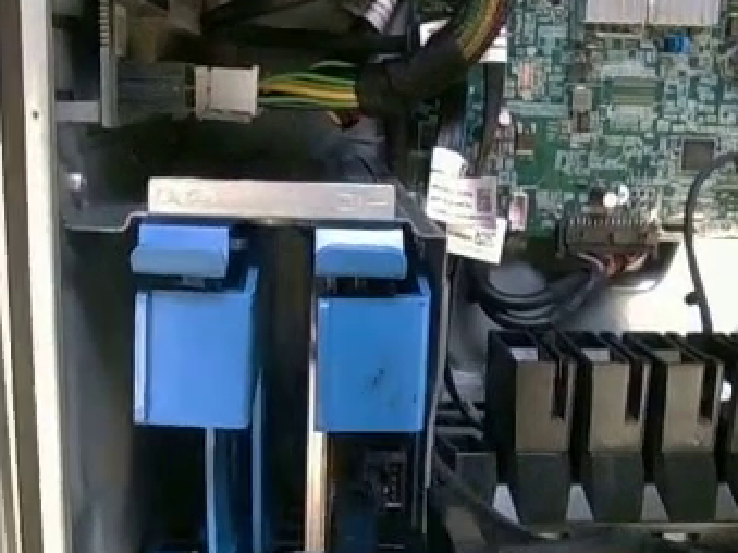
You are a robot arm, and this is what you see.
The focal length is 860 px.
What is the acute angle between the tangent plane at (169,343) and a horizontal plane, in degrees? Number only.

3

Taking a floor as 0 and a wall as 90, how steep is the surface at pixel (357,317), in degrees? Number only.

3

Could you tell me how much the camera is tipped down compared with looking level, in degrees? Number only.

76

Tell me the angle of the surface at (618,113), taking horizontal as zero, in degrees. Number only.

1

